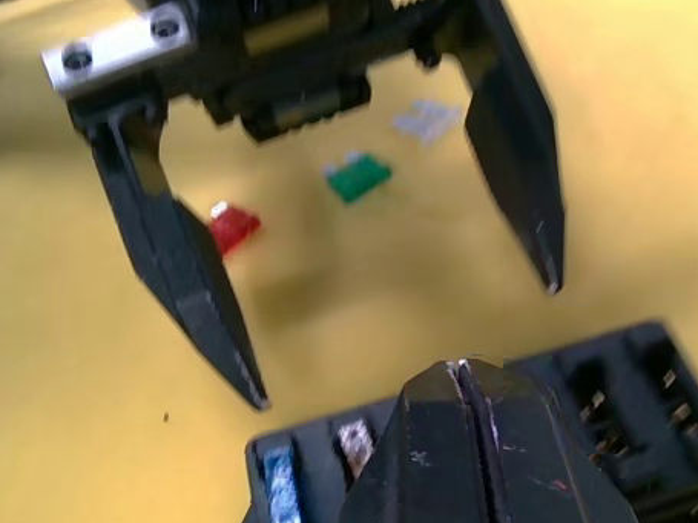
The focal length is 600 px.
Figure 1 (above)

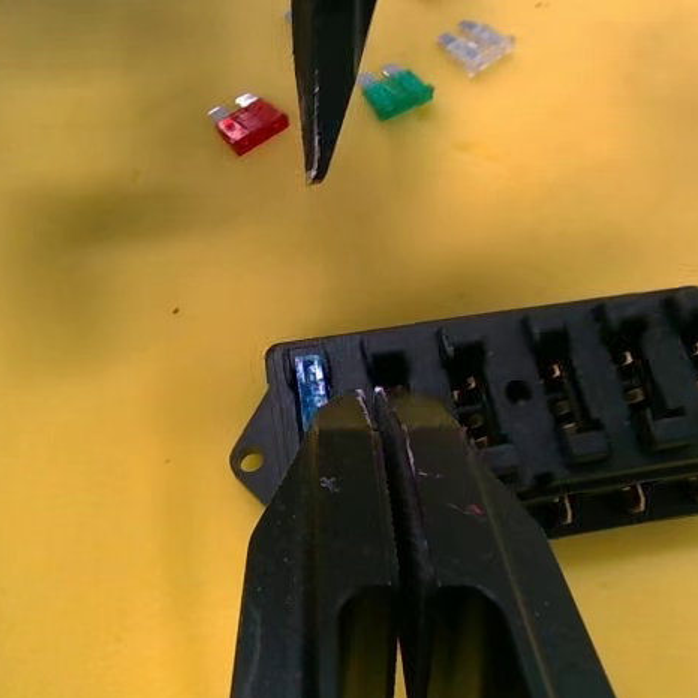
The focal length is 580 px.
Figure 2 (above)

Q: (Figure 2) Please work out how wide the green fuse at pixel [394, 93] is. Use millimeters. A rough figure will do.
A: 19 mm.
